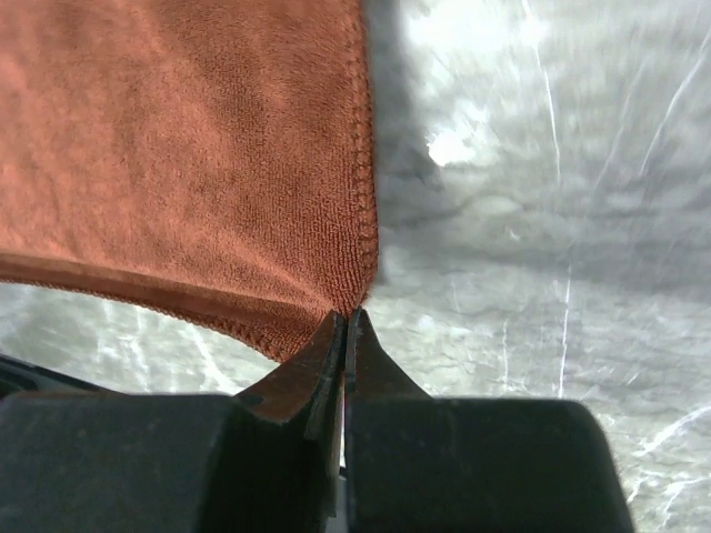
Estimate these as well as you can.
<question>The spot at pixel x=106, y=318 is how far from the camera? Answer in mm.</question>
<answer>About 303 mm</answer>
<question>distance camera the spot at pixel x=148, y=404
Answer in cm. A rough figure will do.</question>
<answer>About 3 cm</answer>
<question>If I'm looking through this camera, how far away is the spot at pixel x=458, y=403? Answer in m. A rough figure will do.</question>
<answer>About 0.03 m</answer>
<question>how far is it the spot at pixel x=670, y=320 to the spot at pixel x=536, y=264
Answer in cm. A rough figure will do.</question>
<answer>About 5 cm</answer>
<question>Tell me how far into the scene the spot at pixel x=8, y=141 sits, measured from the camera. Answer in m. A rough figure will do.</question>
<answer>About 0.23 m</answer>
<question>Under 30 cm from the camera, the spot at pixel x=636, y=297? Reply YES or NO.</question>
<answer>YES</answer>
